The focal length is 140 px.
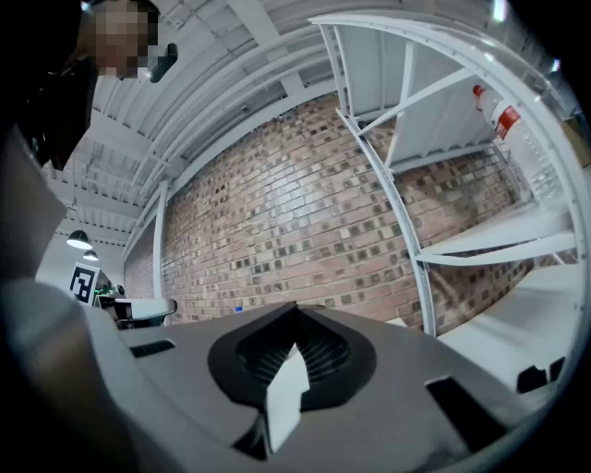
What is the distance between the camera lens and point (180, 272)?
3.799ft

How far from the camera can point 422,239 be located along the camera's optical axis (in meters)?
0.52

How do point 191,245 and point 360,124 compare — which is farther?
point 191,245

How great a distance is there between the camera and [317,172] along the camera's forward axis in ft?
2.58

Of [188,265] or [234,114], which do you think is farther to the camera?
[234,114]

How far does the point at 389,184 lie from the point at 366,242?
0.30 m

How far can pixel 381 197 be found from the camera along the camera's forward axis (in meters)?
0.63

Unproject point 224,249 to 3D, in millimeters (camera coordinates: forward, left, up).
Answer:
(947, 516, -128)

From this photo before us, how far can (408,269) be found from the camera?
525mm

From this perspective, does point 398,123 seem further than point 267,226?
No

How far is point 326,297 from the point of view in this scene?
63.8cm

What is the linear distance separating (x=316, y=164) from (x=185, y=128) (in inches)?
62.13

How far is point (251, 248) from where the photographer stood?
85.7 cm

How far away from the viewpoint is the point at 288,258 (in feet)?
2.46

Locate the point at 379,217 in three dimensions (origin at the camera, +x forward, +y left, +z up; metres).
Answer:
(0.617, -0.404, 0.072)

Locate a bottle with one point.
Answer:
(503, 115)

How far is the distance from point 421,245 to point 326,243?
1.517ft

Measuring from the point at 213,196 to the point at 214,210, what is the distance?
0.499 feet
